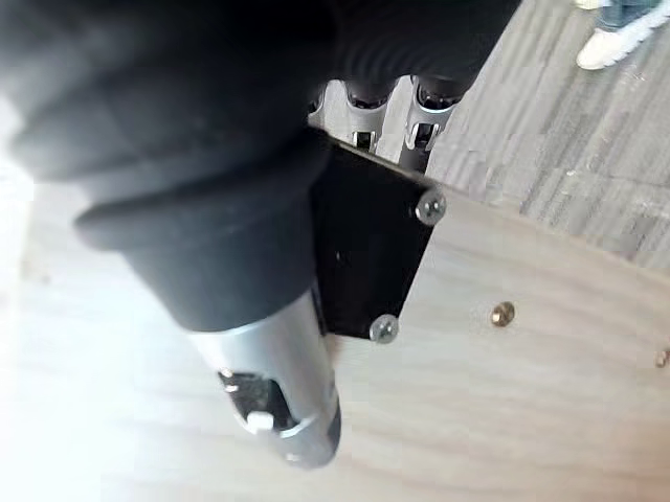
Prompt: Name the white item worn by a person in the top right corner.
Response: It is a white shoe.

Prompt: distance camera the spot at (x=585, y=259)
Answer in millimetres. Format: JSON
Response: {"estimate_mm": 120}

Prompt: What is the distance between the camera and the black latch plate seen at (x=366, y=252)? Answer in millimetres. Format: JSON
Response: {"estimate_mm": 87}

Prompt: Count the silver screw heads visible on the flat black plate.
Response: Two screw heads

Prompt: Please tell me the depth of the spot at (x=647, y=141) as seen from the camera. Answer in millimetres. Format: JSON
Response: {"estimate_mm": 674}

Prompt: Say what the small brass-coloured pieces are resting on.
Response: They are resting on a light wooden surface.

